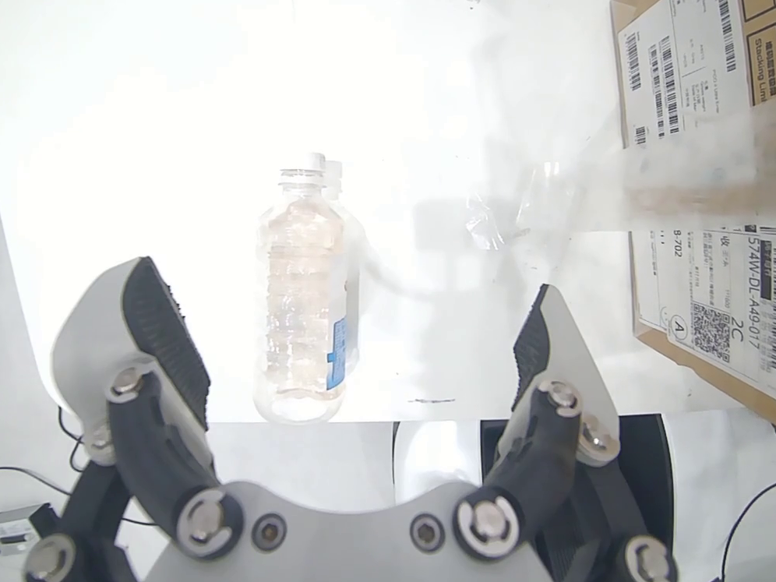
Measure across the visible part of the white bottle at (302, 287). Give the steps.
True size ≈ 17.6 cm
Opposite edges: (299, 422), (305, 156)
Apparent size = √((305 − 299)² + (422 − 156)²) = 266 px
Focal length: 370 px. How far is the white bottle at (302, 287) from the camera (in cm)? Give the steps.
Distance from the camera = focal length × true size / apparent size = 370 × 17.6 / 266 = 24.5 cm
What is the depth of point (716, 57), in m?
0.160
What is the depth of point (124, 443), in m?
0.072
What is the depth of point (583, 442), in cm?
8.1
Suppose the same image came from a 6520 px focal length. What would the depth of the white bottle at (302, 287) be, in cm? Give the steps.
Distance from the camera = focal length × true size / apparent size = 6520 × 17.6 / 266 = 431.4 cm
